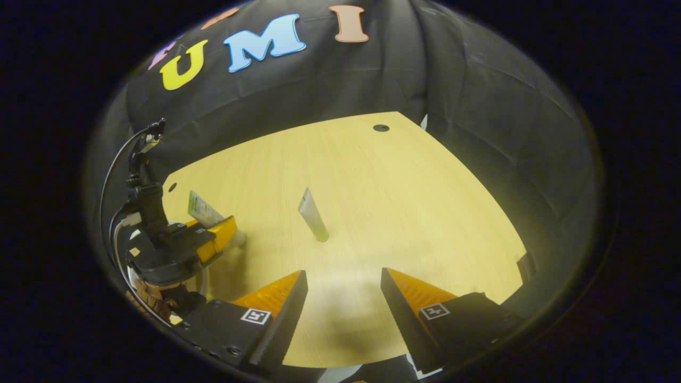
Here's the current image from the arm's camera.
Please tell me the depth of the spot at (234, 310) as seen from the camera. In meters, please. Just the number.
0.067

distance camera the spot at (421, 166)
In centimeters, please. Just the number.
35.4

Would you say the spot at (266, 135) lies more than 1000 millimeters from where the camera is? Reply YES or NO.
NO

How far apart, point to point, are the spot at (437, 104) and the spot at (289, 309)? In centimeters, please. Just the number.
82.2

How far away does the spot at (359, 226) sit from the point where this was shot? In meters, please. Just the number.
0.285

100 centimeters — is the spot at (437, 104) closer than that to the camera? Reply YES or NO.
YES

